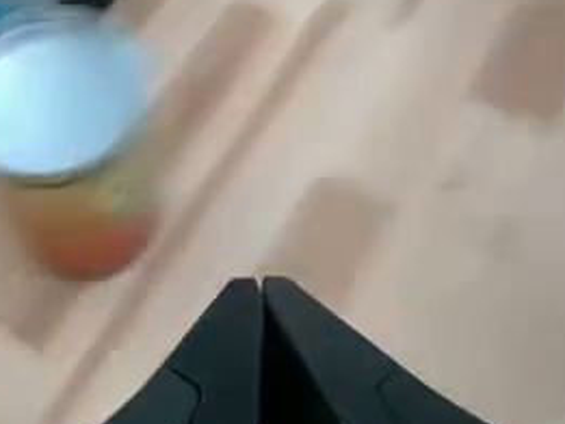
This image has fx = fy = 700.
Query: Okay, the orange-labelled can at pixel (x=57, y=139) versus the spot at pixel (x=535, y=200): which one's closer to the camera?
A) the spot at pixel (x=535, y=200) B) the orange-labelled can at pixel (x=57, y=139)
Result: B
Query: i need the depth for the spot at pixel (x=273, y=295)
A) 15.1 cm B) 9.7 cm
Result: B
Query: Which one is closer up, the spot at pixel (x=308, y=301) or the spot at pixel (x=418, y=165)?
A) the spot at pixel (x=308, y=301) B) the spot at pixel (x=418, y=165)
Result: A
